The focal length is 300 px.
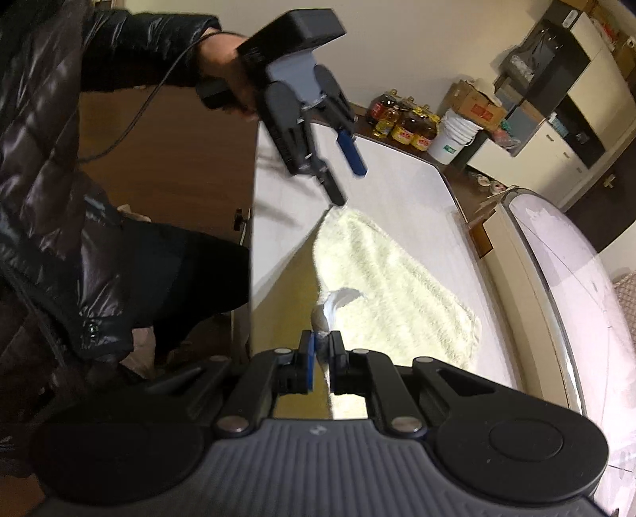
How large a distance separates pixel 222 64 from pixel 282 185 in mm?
173

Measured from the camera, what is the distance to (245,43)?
19.3cm

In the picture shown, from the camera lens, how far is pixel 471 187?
2160 mm

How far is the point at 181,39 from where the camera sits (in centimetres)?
20.3

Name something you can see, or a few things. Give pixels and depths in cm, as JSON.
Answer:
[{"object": "towel", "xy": [398, 285], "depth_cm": 34.5}]

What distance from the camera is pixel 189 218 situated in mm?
1100

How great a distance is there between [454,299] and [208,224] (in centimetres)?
101.0

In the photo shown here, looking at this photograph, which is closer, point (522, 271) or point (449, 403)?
point (449, 403)

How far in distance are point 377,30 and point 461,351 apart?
203.0 centimetres

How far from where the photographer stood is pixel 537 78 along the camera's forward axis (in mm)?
1538

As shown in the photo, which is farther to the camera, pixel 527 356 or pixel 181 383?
pixel 527 356

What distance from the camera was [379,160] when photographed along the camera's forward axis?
0.495m

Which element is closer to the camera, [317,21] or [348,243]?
[317,21]

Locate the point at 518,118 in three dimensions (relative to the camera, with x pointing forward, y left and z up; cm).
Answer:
(186.5, -167.9, 131.8)

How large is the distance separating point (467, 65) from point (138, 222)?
7.758 feet

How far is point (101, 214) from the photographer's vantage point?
1.026ft

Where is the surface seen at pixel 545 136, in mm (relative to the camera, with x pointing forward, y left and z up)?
(1785, -1915, 1163)

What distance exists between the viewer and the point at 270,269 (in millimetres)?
286
